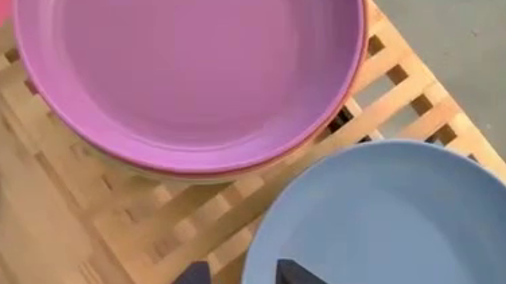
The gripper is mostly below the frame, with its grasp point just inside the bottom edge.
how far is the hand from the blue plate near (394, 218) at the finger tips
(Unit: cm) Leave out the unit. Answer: 19.5
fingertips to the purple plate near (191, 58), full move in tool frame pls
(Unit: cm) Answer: left 1.9 / up 4.7 / forward 17.6
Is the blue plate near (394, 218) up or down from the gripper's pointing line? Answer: down
